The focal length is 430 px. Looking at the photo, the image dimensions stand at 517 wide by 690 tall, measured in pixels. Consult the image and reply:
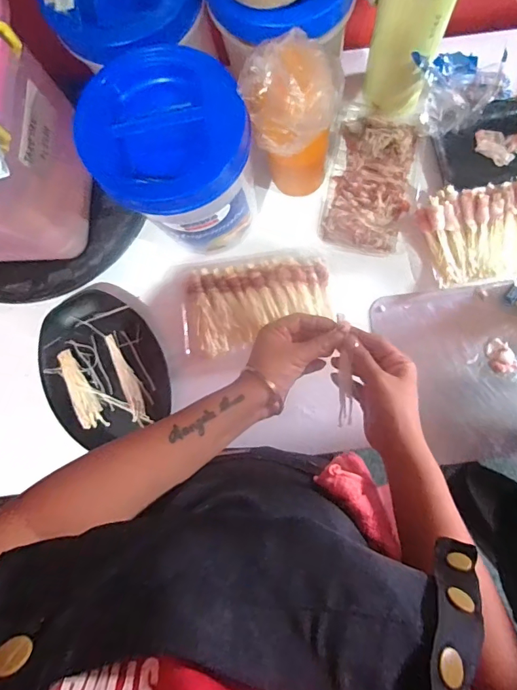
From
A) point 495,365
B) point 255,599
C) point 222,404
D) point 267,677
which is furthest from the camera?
point 495,365

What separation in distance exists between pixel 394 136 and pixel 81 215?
0.452 metres

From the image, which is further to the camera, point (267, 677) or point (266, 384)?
point (266, 384)

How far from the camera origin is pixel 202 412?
399mm

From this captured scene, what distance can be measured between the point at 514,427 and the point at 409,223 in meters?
0.309

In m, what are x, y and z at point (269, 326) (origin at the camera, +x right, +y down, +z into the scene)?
(0.013, -0.021, 0.459)

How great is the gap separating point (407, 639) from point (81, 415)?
0.485 meters

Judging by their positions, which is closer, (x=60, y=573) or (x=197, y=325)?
(x=60, y=573)

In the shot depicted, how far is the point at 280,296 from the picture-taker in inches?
23.05

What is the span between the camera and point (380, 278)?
0.588 meters

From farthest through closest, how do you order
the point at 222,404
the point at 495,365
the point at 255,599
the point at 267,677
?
the point at 495,365 > the point at 222,404 > the point at 255,599 > the point at 267,677

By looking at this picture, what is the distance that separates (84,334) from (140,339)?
90mm

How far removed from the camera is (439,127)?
566mm

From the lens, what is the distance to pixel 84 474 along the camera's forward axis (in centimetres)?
37.4

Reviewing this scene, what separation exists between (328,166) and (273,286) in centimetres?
20.4

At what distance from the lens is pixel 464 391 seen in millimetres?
573

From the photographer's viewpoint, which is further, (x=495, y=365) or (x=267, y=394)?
(x=495, y=365)

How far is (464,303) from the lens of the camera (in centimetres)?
56.9

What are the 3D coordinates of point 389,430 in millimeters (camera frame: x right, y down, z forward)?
(123, 78, 404)

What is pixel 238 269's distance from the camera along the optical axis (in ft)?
1.962

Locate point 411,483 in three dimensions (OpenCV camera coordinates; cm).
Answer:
(13.9, 12.2, 39.0)

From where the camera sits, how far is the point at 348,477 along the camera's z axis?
1.304 feet

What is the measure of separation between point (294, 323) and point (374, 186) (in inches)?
10.87
